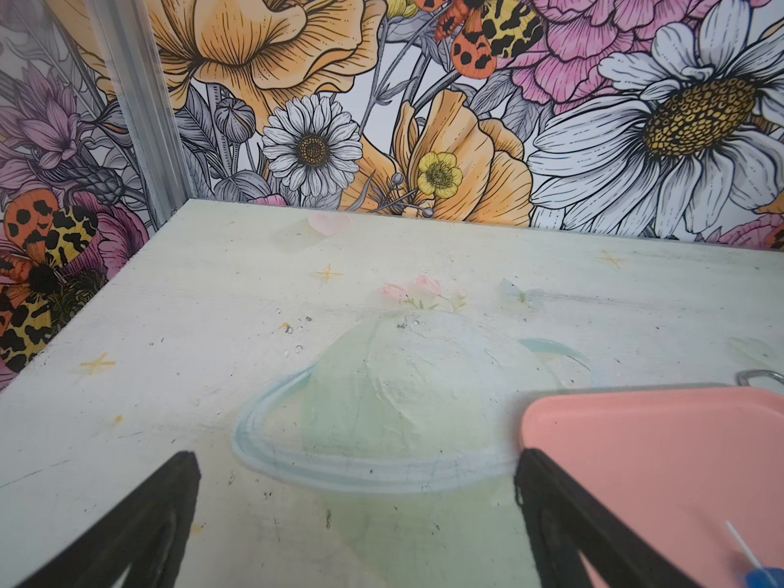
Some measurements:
the pink tray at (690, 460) separation from fingertips:
24.6 cm
